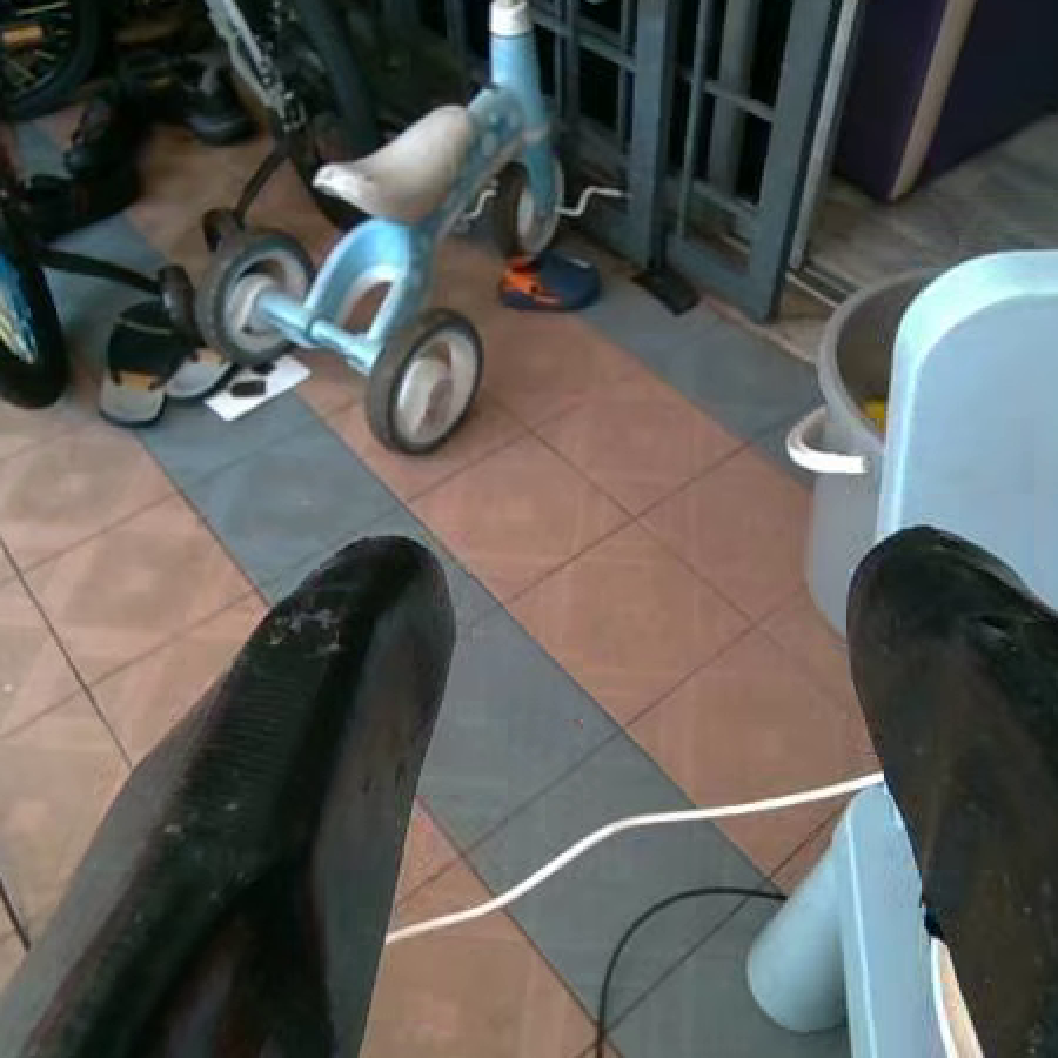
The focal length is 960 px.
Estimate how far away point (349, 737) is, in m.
0.068
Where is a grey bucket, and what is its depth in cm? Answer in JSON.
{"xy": [835, 443], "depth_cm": 85.3}
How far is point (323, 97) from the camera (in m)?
1.309
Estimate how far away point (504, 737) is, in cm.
96.3
